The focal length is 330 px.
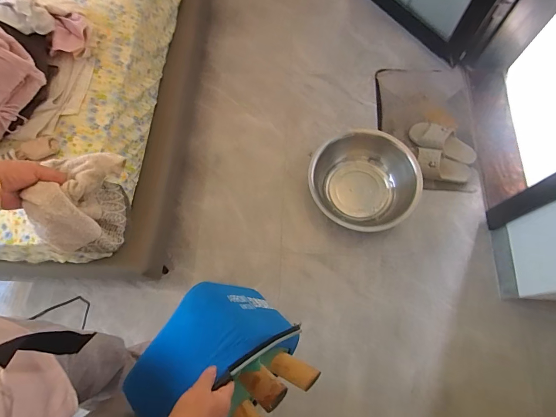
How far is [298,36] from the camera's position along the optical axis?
1471 mm

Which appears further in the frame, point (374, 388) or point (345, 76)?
point (345, 76)

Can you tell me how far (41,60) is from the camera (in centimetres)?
83.0

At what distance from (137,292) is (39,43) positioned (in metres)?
0.81

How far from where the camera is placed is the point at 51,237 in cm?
47.4

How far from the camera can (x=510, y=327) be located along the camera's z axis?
103.7 cm

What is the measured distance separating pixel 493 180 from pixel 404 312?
61.0cm

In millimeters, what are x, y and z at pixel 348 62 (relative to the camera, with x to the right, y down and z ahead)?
(313, -646, 1439)

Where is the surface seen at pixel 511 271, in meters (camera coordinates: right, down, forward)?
(0.754, 0.203, 1.054)

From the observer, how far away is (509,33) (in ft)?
3.90

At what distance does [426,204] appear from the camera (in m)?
1.19

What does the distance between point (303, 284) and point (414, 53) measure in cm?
111.2

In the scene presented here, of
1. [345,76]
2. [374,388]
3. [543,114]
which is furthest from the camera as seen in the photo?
[543,114]

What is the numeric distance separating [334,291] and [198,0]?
1.48 metres

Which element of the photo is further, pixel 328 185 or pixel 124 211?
pixel 328 185

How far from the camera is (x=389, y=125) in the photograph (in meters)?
1.31

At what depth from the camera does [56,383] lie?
1.386ft

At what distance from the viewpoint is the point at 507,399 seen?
3.246 feet

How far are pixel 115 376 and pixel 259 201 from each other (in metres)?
0.72

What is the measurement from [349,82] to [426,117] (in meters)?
0.35

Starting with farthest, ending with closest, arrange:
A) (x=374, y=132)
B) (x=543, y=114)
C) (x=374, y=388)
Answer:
(x=543, y=114), (x=374, y=132), (x=374, y=388)

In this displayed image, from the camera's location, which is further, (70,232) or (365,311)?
(365,311)

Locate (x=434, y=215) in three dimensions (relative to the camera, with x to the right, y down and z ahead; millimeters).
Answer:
(567, 26, 1180)
